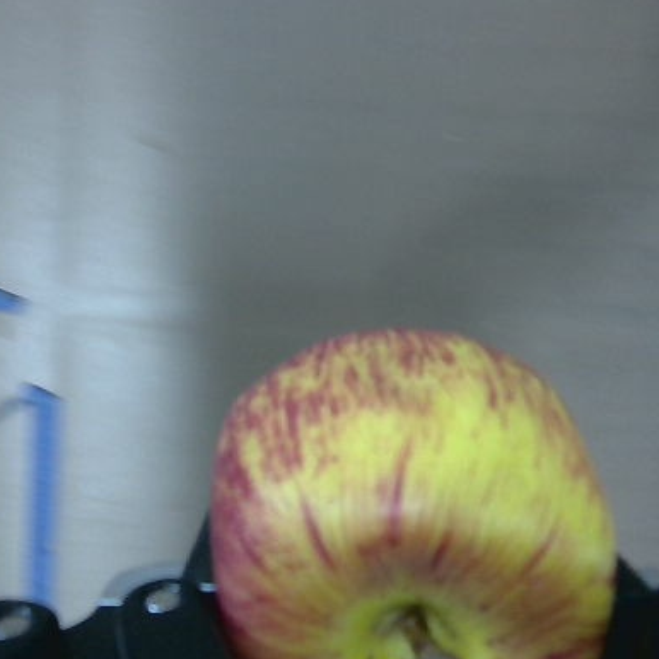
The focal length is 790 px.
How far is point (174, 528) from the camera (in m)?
0.24
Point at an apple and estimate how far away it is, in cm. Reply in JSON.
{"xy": [410, 513], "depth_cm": 10.5}
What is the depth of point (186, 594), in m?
0.11
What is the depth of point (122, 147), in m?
0.22
